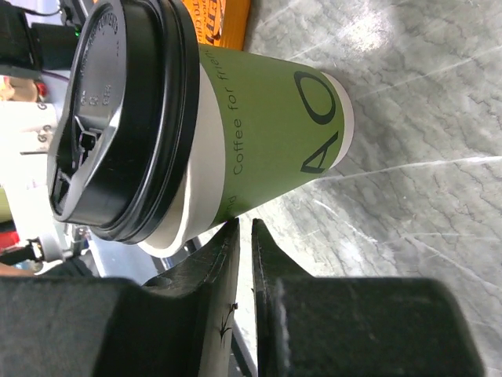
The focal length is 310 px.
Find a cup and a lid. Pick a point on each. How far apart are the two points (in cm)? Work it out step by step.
Cup: pixel (236, 127), depth ≈ 10.0 cm
Lid: pixel (118, 159), depth ≈ 8.0 cm
Difference across the image ≈ 3.2 cm
Depth difference = 10.0 − 8.0 = 2.0 cm
Straight-line distance = √(difference across the image² + depth difference²) = √(3.2² + 2.0²) = 3.8 cm
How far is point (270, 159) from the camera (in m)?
0.12
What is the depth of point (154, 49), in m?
0.08
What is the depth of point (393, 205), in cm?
15.9
